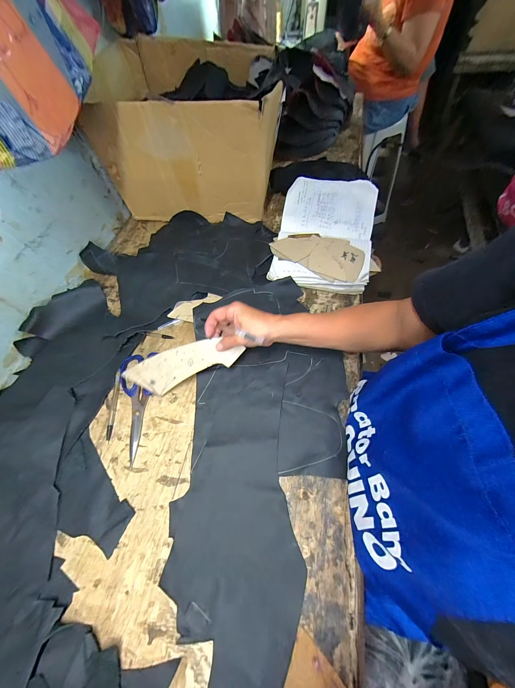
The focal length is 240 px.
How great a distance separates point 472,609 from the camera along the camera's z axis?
16.6cm

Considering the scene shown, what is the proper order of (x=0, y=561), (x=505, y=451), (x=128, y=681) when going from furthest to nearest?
(x=0, y=561)
(x=128, y=681)
(x=505, y=451)

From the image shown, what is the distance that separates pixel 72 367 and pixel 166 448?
0.761 ft

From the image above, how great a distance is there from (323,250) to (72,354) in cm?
52.8

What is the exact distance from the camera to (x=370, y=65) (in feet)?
3.398

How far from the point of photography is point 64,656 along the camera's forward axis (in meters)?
0.275

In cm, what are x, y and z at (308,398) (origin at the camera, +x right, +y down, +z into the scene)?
(8.3, 9.0, 40.3)

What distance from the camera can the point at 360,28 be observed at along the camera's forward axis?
87.2 cm

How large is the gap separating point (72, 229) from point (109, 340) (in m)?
0.289

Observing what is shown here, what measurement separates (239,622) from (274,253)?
57.5 centimetres

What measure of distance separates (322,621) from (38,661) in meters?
0.315

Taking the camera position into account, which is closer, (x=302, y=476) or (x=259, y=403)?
(x=302, y=476)

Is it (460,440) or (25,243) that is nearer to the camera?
(460,440)

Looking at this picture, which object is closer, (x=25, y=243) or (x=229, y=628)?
(x=229, y=628)

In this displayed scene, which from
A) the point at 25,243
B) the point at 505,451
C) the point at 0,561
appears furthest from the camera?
the point at 25,243

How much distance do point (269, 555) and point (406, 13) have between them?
5.734 feet

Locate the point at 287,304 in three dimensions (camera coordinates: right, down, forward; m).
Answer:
(0.061, -0.081, 0.498)

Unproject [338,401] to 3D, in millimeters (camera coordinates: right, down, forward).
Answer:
(132, 93, 397)

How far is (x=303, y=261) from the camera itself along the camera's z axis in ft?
1.671

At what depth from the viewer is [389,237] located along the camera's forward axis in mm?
1685

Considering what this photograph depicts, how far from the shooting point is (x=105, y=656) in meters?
0.267

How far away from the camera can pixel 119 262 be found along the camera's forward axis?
557 mm

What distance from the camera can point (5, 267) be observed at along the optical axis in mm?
430
